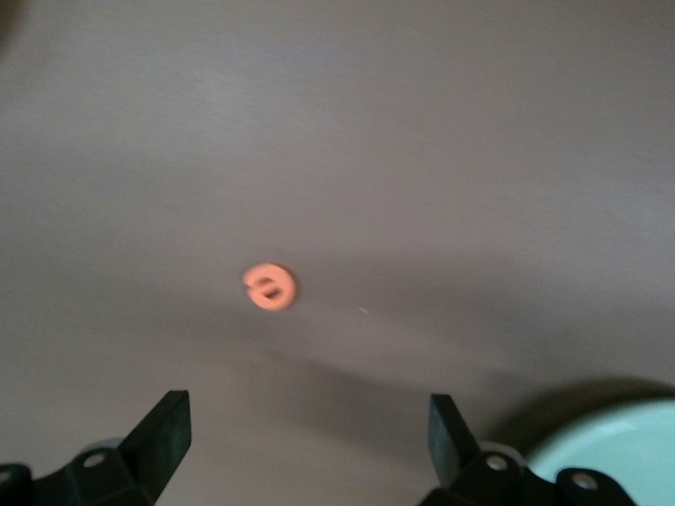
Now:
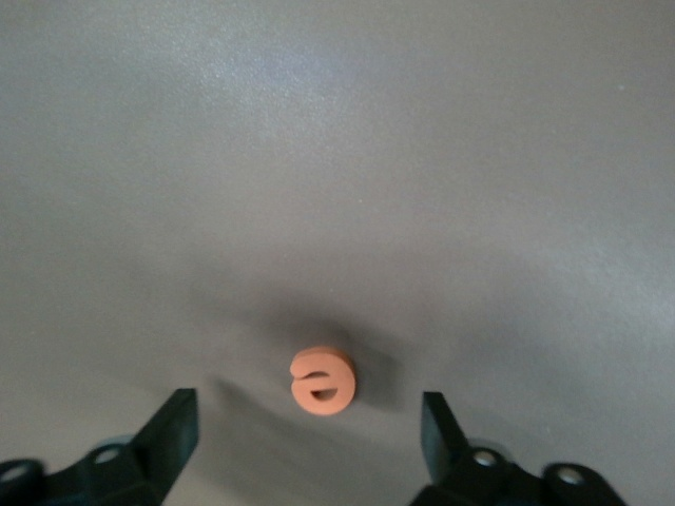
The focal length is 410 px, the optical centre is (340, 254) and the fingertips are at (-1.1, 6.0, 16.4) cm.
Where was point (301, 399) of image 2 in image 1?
[256, 299]
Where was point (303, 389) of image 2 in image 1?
[258, 295]
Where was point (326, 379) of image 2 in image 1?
[273, 284]
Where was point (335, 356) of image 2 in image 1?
[279, 267]
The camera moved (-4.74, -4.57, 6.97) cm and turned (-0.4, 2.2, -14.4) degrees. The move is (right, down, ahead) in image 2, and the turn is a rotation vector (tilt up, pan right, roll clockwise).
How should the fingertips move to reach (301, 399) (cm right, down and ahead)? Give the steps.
Match in image 1: (256, 299)
Lens distortion: small
With the camera's turn undone = (256, 299) rotated by (0.4, -2.2, 14.4) degrees = (231, 272)
Parallax in y = 272 - 399 = -127 px
Pixels from centre = 272 - 254 = 18 px
Depth = (focal length × move down - pixels from centre × move ahead) / parallax = (410 × (-4.57) - 18 × 6.97) / (-127) = (-1873.7 - 125.46) / (-127) = -1999.16 / (-127) = 15.7 cm
Right of the camera = (x - centre x) × depth / focal length = (301 - 340) × 15.7 / 410 = -1.5 cm
Down from the camera = (y - centre y) × depth / focal length = (399 - 254) × 15.7 / 410 = 5.6 cm
Offset = (right, down, depth) - fingertips = (-1.5, 5.6, 15.7) - (-1.1, 6.0, 16.4) = (-0.4, -0.4, -0.7) cm
Would the fingertips close on that exact spot? yes
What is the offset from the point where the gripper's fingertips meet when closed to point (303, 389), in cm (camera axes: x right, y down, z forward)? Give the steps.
Match in image 1: (258, 295)
Lens distortion: small
With the camera's turn undone = (258, 295) rotated by (0.4, -2.2, 14.4) degrees = (234, 269)
Parallax in y = 269 - 389 = -120 px
Pixels from centre = 269 - 254 = 15 px
Depth = (focal length × move down - pixels from centre × move ahead) / parallax = (410 × (-4.57) - 15 × 6.97) / (-120) = (-1873.7 - 104.55) / (-120) = -1978.25 / (-120) = 16.5 cm
Right of the camera = (x - centre x) × depth / focal length = (303 - 340) × 16.5 / 410 = -1.5 cm
Down from the camera = (y - centre y) × depth / focal length = (389 - 254) × 16.5 / 410 = 5.4 cm
Offset = (right, down, depth) - fingertips = (-1.5, 5.4, 16.5) - (-1.1, 6.0, 16.4) = (-0.4, -0.6, 0.1) cm
Would the fingertips close on that exact spot? yes
